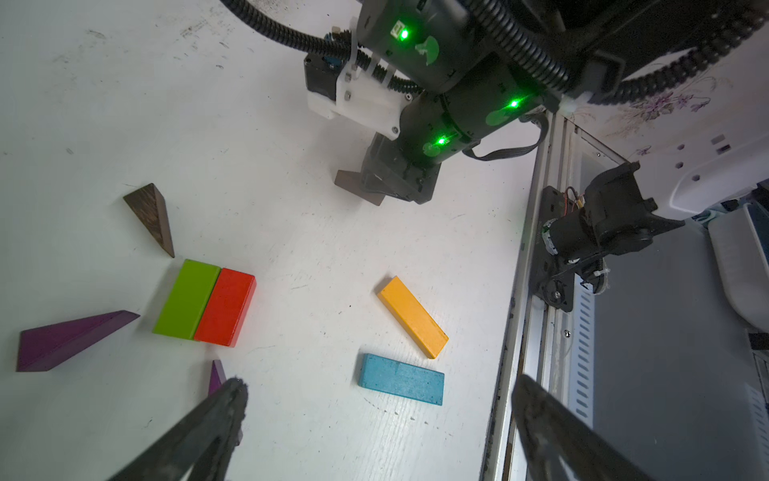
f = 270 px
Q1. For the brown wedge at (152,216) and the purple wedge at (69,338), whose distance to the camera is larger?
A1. The brown wedge.

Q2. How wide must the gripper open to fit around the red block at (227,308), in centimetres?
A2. 3.3 centimetres.

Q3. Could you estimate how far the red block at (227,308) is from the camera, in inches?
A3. 9.3 inches.

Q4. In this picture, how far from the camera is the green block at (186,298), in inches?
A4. 9.0 inches.

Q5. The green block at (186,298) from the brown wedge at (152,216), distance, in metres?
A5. 0.083 metres.

